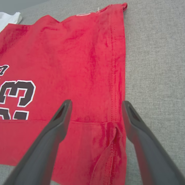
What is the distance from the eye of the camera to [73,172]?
0.443 ft

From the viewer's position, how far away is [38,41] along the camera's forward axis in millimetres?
220

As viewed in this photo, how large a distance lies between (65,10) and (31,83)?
0.17 meters

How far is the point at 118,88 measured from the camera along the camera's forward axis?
15.4 centimetres

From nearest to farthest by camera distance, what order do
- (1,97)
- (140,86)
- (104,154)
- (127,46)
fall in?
1. (104,154)
2. (140,86)
3. (127,46)
4. (1,97)

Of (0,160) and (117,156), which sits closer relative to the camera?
(117,156)

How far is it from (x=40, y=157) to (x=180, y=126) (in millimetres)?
133

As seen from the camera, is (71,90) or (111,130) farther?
(71,90)

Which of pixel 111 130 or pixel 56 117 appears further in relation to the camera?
pixel 111 130

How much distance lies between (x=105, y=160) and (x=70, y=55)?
148mm

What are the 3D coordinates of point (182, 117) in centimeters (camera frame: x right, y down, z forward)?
(9.3, 2.6, 12.9)

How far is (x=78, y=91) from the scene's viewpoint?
169 millimetres

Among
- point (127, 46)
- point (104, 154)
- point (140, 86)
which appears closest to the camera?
point (104, 154)

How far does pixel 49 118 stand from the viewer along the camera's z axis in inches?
6.83

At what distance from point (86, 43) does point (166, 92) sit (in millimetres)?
129

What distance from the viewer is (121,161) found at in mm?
130

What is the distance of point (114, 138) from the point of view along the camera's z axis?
135 mm

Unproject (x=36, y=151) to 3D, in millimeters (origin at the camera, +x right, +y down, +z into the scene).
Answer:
(-28, 30, 62)

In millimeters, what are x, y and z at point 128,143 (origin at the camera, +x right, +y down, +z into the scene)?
(39, 57, 139)

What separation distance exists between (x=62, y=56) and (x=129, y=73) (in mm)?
104

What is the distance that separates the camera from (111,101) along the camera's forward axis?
15.1 cm

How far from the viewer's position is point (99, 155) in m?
0.14

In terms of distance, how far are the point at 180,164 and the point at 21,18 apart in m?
0.40
